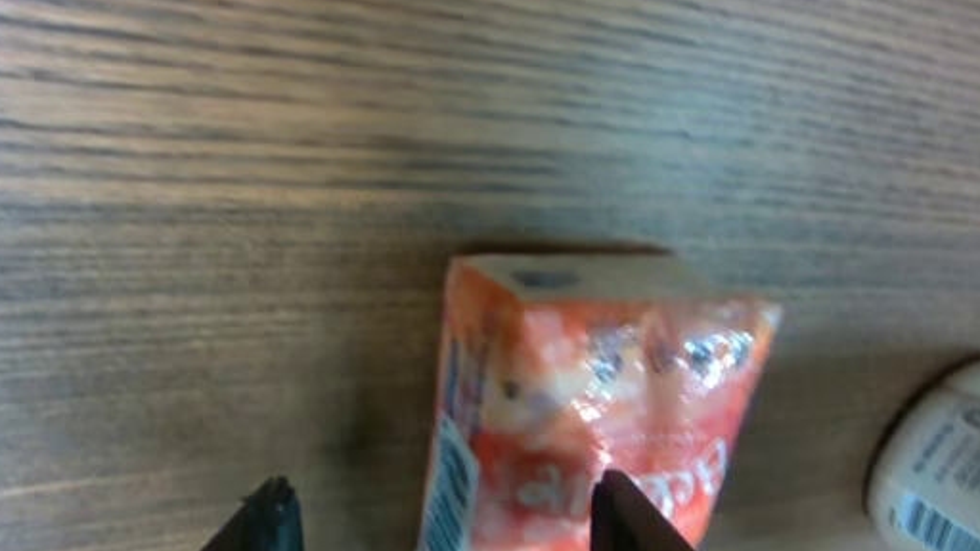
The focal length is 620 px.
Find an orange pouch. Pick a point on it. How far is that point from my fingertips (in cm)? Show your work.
Where the fingertips would meet: pixel (459, 510), depth ≈ 9.5 cm
Orange pouch: pixel (601, 364), depth ≈ 9.2 cm
Ahead = object depth − fingertip depth = 9.2 − 9.5 = -0.3 cm
Right of the fingertips ≈ 2.1 cm
Down from the fingertips ≈ -2.3 cm
Total distance = √(ahead² + right² + down²) = √((-0.3)² + 2.1² + (-2.3)²) = 3.1 cm
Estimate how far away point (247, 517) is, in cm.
7.4
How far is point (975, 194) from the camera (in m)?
0.156
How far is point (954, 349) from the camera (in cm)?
17.8
